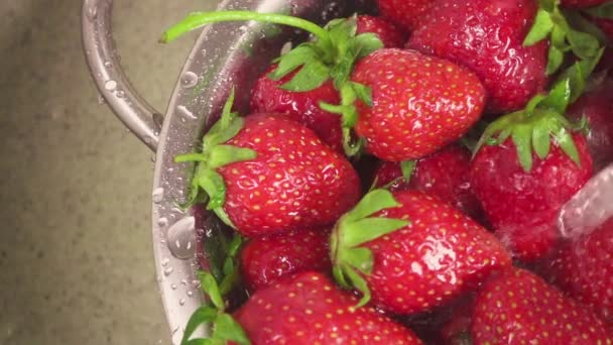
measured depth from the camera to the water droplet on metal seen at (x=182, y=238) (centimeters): 30.9
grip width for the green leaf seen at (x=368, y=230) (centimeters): 0.6
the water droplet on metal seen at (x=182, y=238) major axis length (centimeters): 1.1
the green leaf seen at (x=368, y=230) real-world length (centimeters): 1.7
